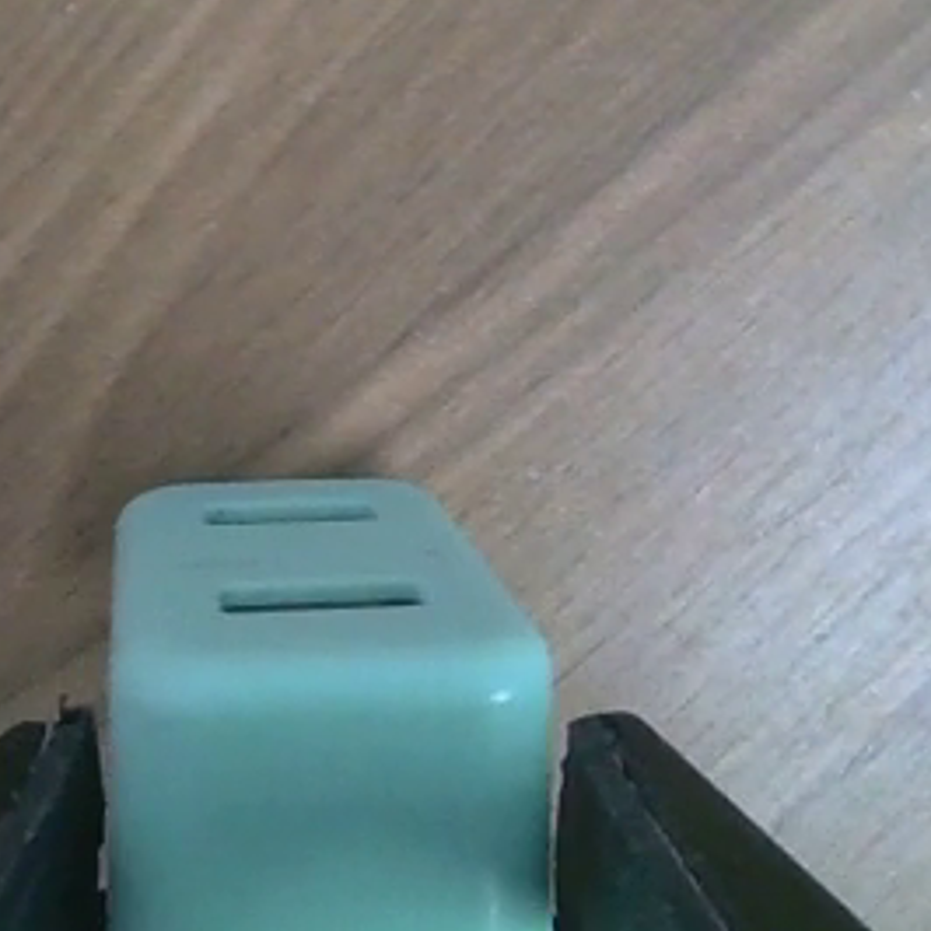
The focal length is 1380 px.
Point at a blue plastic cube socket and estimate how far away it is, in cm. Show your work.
Location: (334, 736)
Edge pixels: (113, 808), (547, 808)
Apparent size = 547 - 113 = 434 px
True size ≈ 2.5 cm
Depth = focal length * true size / apparent size = 1380 * 2.5 / 434 = 7.9 cm
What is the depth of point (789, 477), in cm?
12.0
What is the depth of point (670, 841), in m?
0.072
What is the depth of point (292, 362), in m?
0.112
